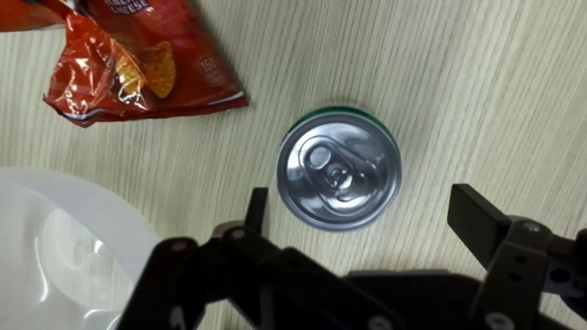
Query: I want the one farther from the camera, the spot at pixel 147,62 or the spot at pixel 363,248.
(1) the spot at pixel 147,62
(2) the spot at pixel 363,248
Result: 2
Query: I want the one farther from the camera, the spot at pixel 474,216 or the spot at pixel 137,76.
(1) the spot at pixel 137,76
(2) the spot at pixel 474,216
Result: 1
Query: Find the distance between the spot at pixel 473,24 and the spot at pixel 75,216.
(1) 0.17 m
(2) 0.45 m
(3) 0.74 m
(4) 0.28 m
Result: 4
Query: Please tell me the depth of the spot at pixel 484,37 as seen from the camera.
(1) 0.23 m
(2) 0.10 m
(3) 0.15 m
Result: 1
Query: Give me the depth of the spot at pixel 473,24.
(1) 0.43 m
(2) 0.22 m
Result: 2
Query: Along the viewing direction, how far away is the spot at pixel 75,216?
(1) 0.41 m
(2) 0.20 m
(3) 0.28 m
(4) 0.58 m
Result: 2
